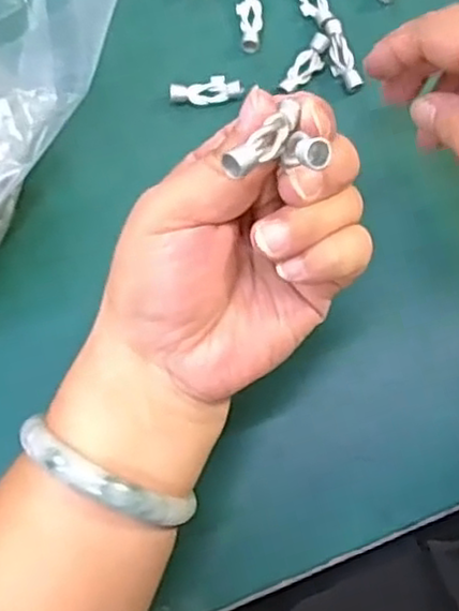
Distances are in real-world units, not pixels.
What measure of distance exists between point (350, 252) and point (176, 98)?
0.528 ft

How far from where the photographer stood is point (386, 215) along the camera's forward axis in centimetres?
34.1

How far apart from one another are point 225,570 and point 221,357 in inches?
4.53

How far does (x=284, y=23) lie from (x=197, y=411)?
212 millimetres

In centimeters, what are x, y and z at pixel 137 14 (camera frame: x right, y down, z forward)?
(-4.5, -14.9, 37.6)

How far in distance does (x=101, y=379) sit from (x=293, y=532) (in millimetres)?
117

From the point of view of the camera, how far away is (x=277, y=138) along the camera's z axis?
0.727 feet

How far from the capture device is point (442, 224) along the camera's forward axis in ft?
1.095

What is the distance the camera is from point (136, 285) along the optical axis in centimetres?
23.8

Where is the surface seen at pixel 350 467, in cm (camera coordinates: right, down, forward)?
(5.3, 7.1, 31.4)

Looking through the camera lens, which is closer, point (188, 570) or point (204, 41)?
point (188, 570)

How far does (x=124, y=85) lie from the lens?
0.367m

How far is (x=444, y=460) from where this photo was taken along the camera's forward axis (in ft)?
1.002

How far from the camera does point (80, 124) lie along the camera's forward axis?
0.363 metres

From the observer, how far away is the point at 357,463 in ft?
1.027

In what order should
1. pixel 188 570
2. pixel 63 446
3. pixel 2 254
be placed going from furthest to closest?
pixel 2 254 → pixel 188 570 → pixel 63 446

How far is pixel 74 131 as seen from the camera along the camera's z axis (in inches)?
14.27

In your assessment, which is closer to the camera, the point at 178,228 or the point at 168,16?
the point at 178,228

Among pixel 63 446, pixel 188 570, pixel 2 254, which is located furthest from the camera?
pixel 2 254

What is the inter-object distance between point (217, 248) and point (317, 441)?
123 millimetres

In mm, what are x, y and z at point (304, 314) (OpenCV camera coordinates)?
(27, 3, 258)

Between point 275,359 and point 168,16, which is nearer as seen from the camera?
point 275,359

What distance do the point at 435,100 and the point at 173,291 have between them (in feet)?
0.437
